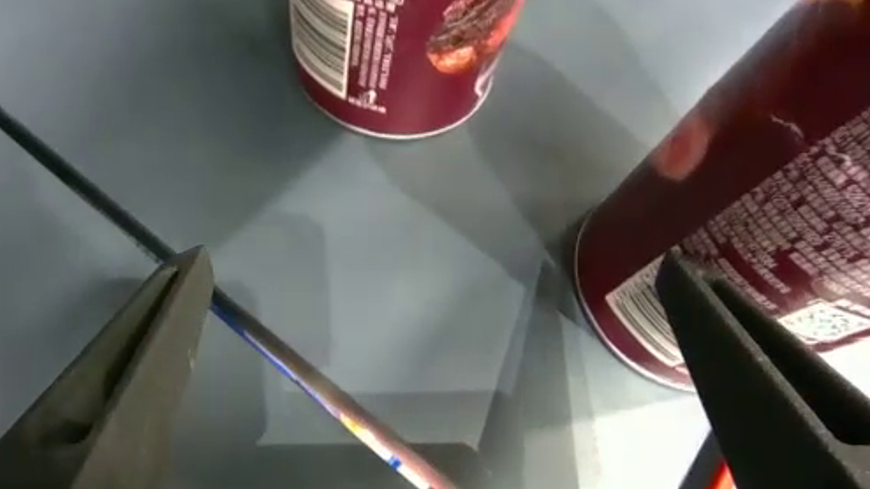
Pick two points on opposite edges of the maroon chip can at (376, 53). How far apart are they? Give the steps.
Real size ≈ 5.9 cm
Edges: (294, 53), (499, 53)
Size in the image = 499 - 294 = 205 px
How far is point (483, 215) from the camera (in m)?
0.18
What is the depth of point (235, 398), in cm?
15.3
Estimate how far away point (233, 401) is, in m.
0.15
